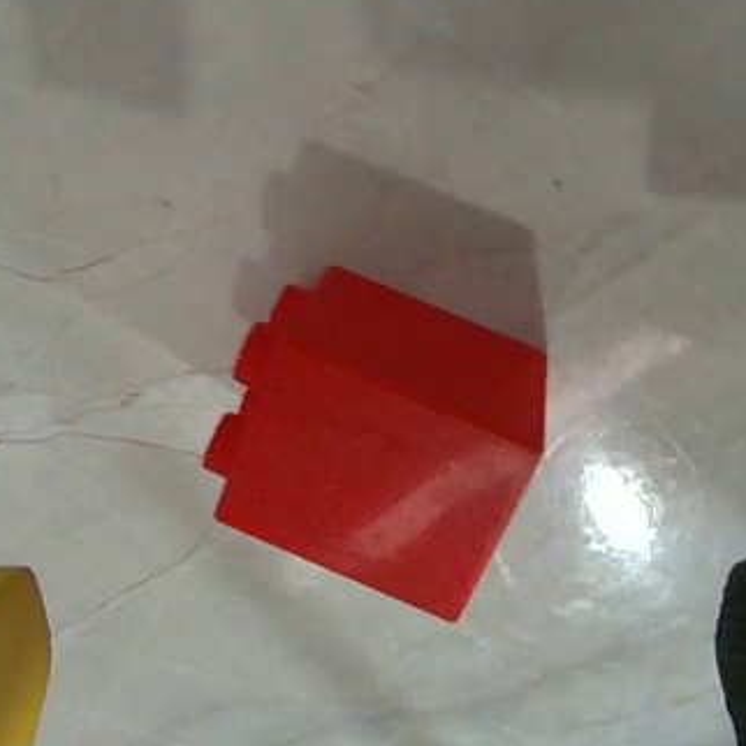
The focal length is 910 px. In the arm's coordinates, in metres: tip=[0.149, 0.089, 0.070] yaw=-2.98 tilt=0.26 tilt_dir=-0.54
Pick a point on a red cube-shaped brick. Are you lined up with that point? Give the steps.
Red cube-shaped brick: at (381, 441)
Going straight down, the gripper lands at: (427, 468)
Offset right in the image ≈ -0.006 m
Offset up in the image ≈ 0.004 m
Image right, in the arm's axes = (cos(yaw), sin(yaw)) = (cos(-2.98), sin(-2.98)) = (-0.987, -0.161)
Image up, in the arm's axes = (-sin(yaw), cos(yaw)) = (0.161, -0.987)
Move = offset right · image right + offset up · image up = -0.006 · (-0.987, -0.161) + 0.004 · (0.161, -0.987) = (0.007, -0.003) m
Goal = tip + move = (0.149, 0.089) + (0.007, -0.003) = (0.156, 0.086) m
Distance to move = √(0.007² + (-0.003)²) = 0.008 m
Lined up (within 0.02 m)? 0.008 < 0.02, so yes
